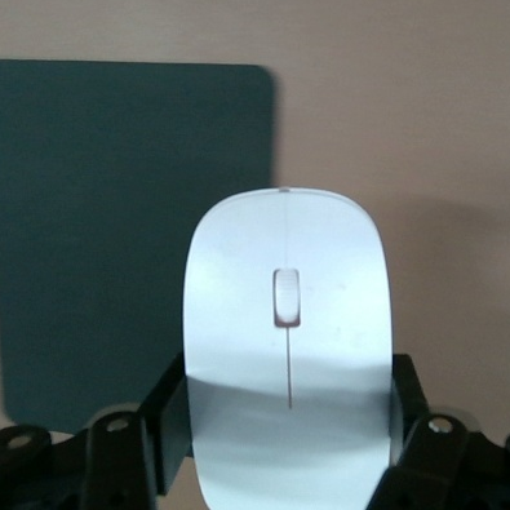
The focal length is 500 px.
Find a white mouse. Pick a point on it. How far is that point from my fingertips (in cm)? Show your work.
Where the fingertips would meet: at (292, 394), depth ≈ 16.4 cm
White mouse: at (287, 316), depth ≈ 13.9 cm
Forward = object depth - fingertip depth = 13.9 - 16.4 = -2.5 cm
Right of the fingertips ≈ 0.0 cm
Down from the fingertips ≈ -3.1 cm
Total distance = √(forward² + right² + down²) = √((-2.5)² + 0.0² + (-3.1)²) = 4.0 cm
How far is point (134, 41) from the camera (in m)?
0.242
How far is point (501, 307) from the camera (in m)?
0.231
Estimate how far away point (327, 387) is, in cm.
14.0
